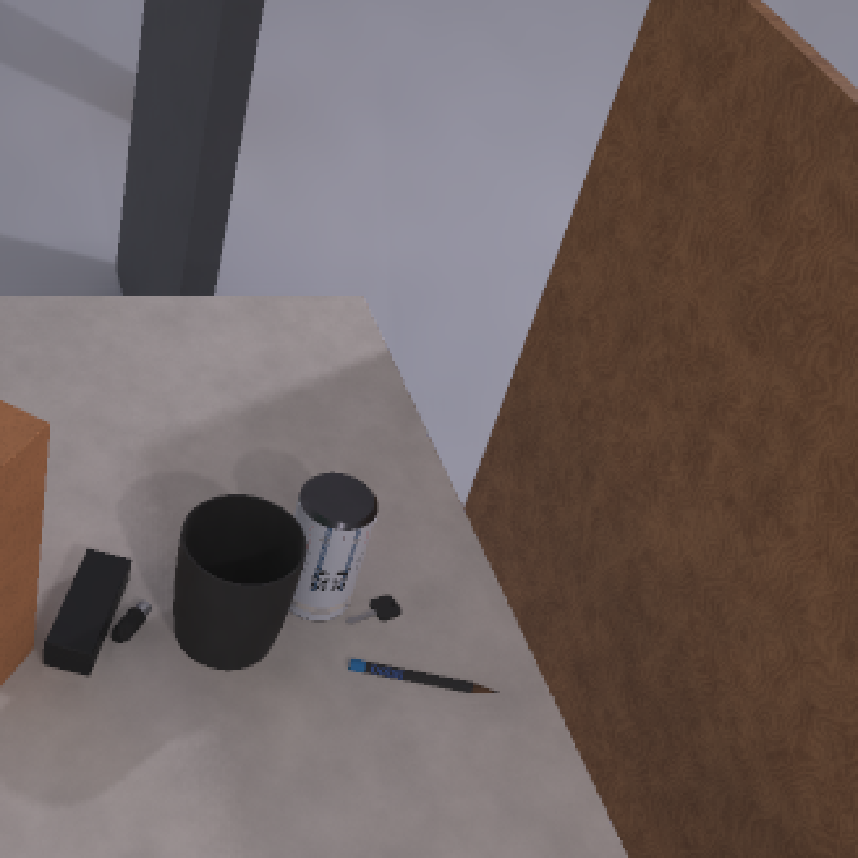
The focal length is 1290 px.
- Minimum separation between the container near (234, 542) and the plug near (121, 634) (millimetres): 19 millimeters
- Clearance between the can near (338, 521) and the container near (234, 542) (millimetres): 7 millimeters
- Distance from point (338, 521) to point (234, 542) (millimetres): 103 millimeters
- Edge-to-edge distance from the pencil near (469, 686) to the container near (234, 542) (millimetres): 64 millimeters
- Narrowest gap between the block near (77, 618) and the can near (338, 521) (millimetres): 126 millimeters
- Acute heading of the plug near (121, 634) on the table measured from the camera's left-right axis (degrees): 67°
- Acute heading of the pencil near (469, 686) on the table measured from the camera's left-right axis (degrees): 2°
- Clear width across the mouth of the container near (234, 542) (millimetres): 95 millimeters
